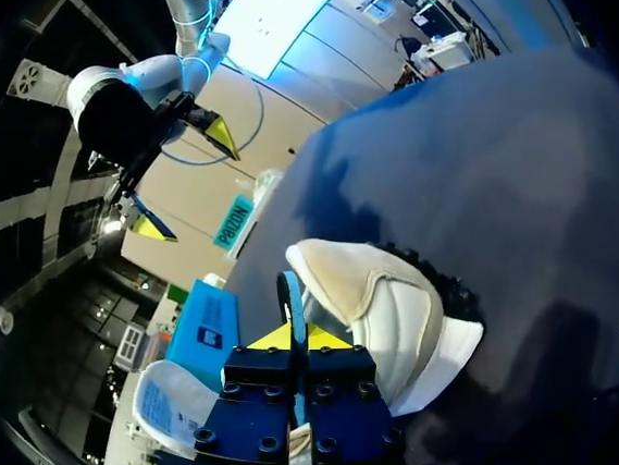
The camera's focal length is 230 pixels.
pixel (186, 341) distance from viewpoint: 360 mm
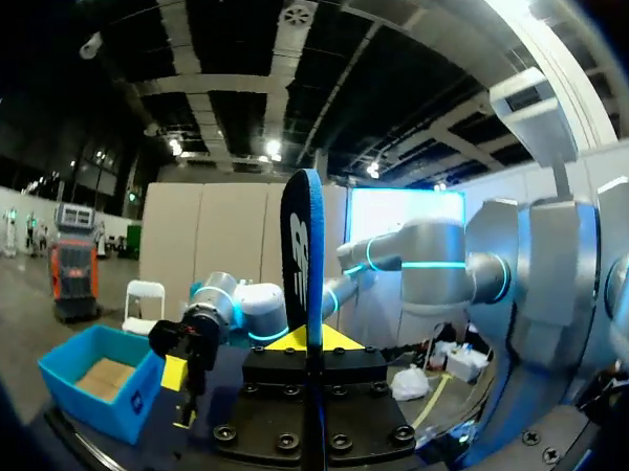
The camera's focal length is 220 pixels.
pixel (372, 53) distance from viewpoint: 4214 mm
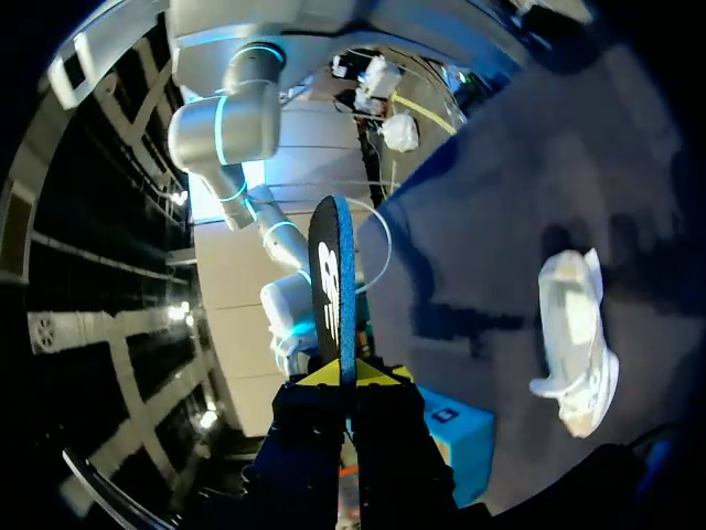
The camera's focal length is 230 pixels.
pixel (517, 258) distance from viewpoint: 337 mm
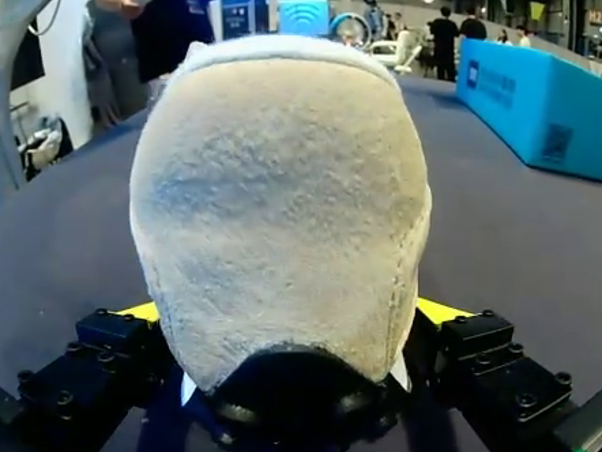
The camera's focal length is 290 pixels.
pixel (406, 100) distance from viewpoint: 480 mm
